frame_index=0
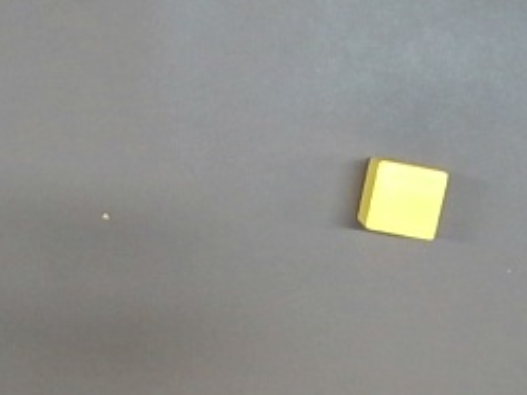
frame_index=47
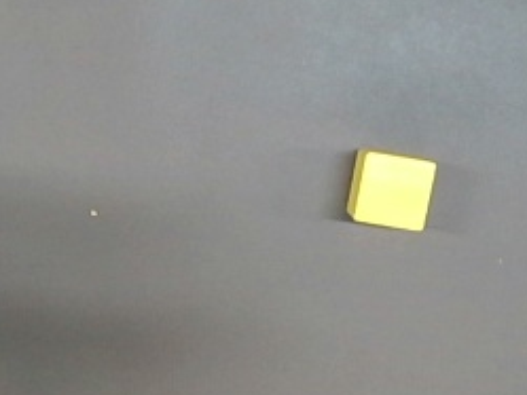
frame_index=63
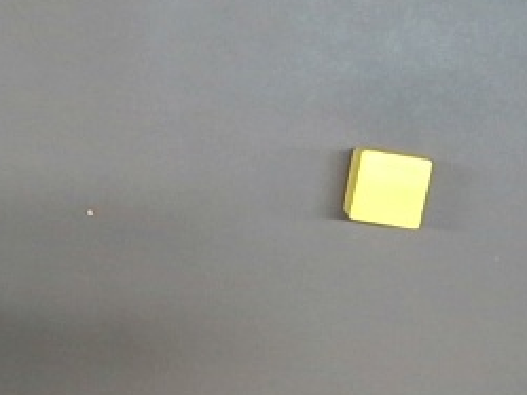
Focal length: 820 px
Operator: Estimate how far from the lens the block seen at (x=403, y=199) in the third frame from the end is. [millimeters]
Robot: 577 mm.
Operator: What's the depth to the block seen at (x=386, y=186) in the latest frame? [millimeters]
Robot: 572 mm.
